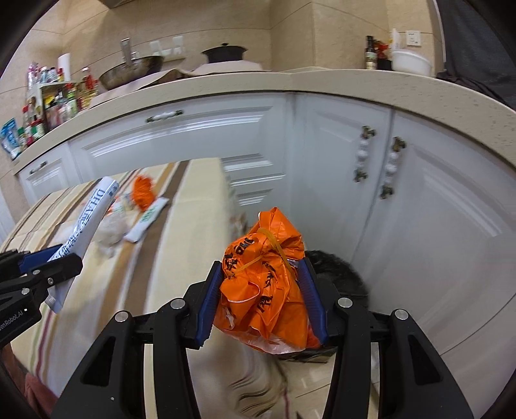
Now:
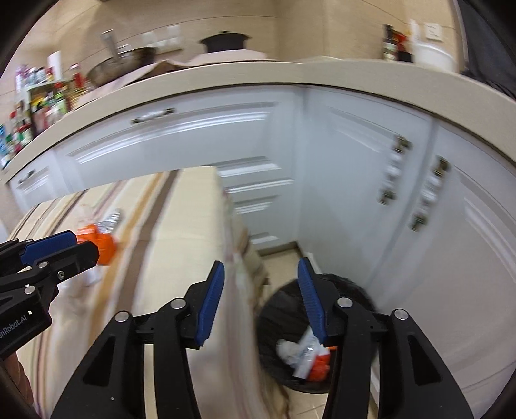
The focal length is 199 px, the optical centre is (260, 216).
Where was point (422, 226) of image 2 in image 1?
[391, 195]
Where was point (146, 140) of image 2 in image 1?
[157, 137]
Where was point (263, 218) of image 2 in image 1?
[259, 210]
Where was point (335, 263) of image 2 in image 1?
[324, 245]
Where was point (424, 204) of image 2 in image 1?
[387, 175]
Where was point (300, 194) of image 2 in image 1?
[291, 188]
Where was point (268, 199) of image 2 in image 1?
[263, 192]
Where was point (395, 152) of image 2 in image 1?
[363, 139]
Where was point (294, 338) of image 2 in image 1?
hidden
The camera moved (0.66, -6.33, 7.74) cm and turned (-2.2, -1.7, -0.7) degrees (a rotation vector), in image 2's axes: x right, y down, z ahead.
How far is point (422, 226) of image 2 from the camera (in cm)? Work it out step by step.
Match in image 1: (391, 195)
Lens distortion: too large to triangulate
Depth by eye ≈ 22.9 cm
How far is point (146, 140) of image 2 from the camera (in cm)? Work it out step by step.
Match in image 1: (157, 137)
Lens distortion: too large to triangulate
Depth by eye ≈ 44.6 cm
